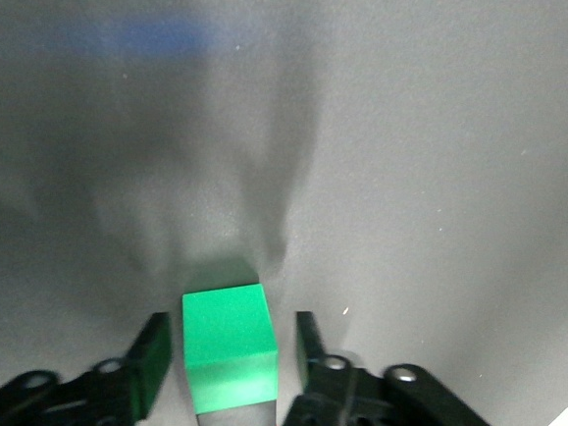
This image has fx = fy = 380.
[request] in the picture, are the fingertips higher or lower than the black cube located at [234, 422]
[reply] higher
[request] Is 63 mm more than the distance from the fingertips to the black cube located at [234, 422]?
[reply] yes
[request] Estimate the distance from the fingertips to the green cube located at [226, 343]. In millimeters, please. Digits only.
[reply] 28
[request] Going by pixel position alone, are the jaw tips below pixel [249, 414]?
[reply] no
